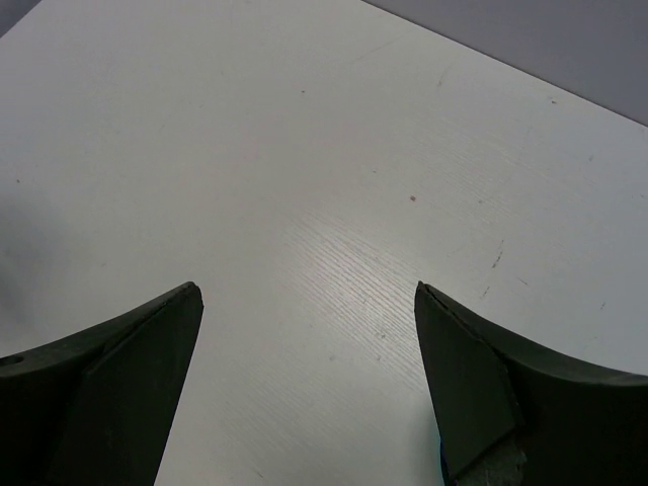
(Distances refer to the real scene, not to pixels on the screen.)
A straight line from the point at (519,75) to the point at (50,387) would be 0.555 metres long.
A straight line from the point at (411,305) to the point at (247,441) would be 0.214 metres long.
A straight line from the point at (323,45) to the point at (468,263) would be 0.354 metres long.
